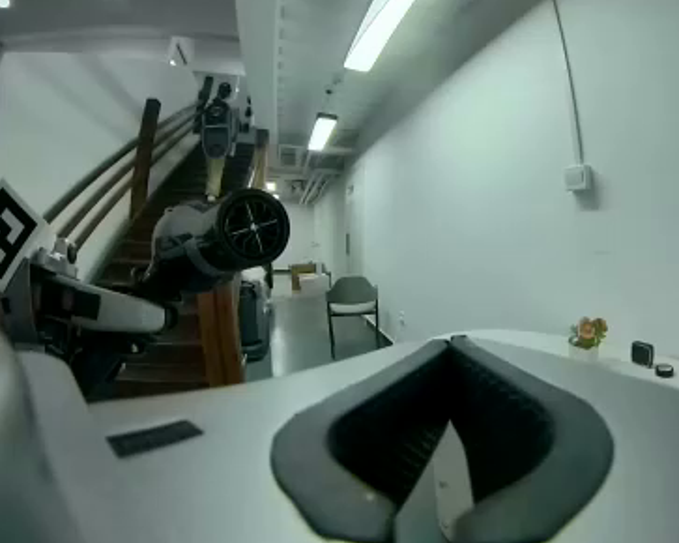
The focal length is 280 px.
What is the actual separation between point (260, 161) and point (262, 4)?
204.0cm

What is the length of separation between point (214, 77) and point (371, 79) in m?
4.163

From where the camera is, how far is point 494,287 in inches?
49.02

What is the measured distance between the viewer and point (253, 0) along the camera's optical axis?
115.9cm

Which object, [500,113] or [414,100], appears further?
[414,100]

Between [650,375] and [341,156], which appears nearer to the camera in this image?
[650,375]

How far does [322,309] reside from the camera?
4.629 metres

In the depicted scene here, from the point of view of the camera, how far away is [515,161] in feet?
3.256

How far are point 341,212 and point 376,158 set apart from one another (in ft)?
5.957

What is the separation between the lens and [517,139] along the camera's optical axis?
37.69 inches

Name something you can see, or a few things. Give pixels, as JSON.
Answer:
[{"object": "hair dryer", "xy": [245, 233]}]

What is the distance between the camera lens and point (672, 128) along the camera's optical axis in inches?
13.42

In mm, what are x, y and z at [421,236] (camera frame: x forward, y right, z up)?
(1974, 576, 237)

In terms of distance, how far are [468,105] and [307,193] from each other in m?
3.781

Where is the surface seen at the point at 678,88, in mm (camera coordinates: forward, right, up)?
(284, 872, 455)

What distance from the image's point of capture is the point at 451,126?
4.765 ft

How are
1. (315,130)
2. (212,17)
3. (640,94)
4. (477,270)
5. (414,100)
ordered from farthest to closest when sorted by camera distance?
(212,17), (315,130), (414,100), (477,270), (640,94)

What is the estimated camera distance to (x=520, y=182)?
3.226ft
